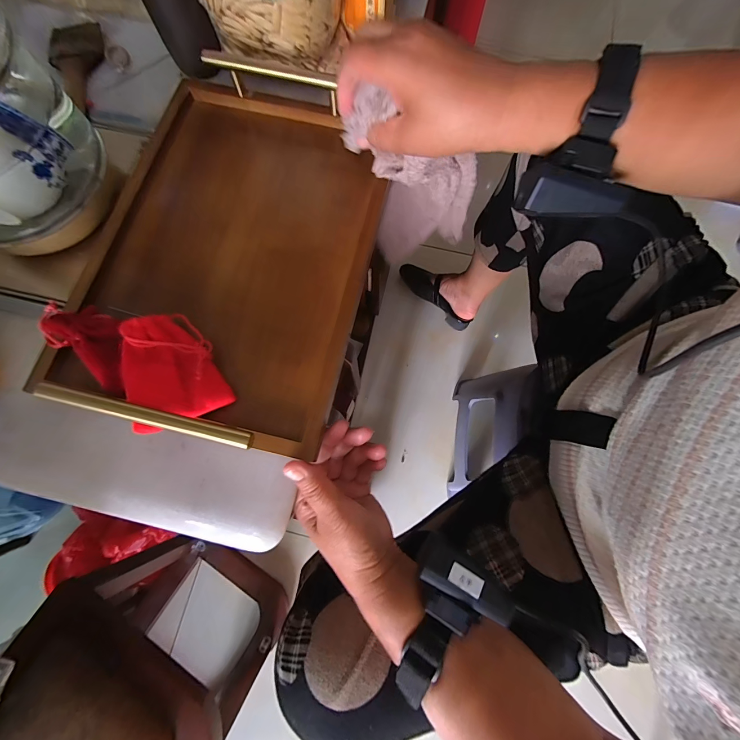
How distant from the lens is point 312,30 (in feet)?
0.964

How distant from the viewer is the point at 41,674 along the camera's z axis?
0.362 metres

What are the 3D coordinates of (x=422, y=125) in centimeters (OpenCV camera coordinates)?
(3.8, -17.7, 23.6)

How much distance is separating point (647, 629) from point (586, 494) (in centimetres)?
11.5

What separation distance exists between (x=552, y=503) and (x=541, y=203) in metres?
0.293

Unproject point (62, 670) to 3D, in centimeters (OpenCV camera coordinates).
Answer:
(-34.5, 33.7, 36.6)

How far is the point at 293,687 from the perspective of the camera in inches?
10.46

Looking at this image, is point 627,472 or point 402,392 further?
point 402,392

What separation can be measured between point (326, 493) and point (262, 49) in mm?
403

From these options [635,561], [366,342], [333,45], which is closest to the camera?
[635,561]

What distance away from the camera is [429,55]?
21.2 cm

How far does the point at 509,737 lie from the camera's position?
0.676 ft

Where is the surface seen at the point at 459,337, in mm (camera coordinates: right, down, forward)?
(226, -82, 825)

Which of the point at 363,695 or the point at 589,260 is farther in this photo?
the point at 589,260

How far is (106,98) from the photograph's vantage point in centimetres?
34.9

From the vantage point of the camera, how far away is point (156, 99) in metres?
0.353

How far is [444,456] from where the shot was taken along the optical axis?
77.8cm

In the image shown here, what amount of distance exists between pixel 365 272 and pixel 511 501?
0.292m

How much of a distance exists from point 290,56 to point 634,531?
47.1cm

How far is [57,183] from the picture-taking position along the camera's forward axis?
0.258m

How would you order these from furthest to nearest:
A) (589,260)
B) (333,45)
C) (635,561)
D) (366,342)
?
(366,342) → (589,260) → (333,45) → (635,561)

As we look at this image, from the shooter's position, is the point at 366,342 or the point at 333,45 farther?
the point at 366,342

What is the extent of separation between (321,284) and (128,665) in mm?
489
